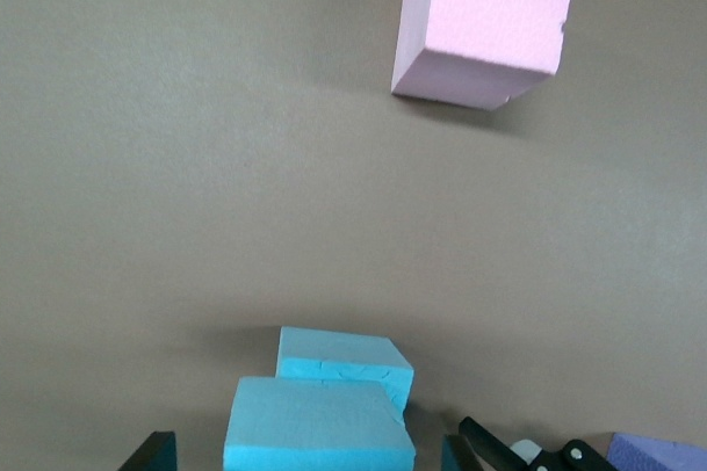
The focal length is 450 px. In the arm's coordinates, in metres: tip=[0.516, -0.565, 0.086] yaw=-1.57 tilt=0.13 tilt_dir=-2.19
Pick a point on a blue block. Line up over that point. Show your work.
Blue block: pixel (310, 353)
Where the gripper would land: (310, 444)
Gap right in the picture: about 0.003 m
Gap up in the picture: about 0.022 m
Picture right, in the arm's axes = (cos(yaw), sin(yaw)) = (cos(-1.57), sin(-1.57)) = (0.001, -1.000)
Picture up, in the arm's axes = (-sin(yaw), cos(yaw)) = (1.000, 0.001)
Move = gap right * picture right + gap up * picture up = 0.003 * (0.001, -1.000) + 0.022 * (1.000, 0.001) = (0.022, -0.003) m
Target = tip + move = (0.516, -0.565) + (0.022, -0.003) = (0.538, -0.568) m
Length of the move = sqrt(0.022^2 + (-0.003)^2) = 0.022 m
Lined up already (within 0.02 m)? 0.022 >= 0.02, so no
